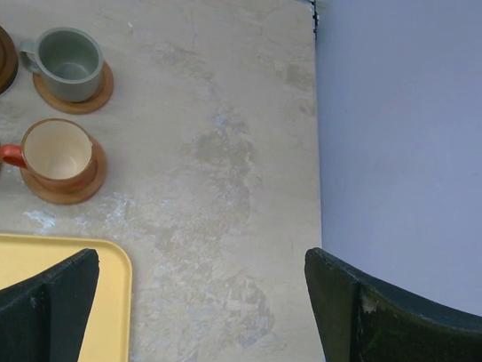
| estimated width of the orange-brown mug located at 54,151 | 75 mm |
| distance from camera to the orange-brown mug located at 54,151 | 332 mm |
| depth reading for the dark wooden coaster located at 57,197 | 372 mm |
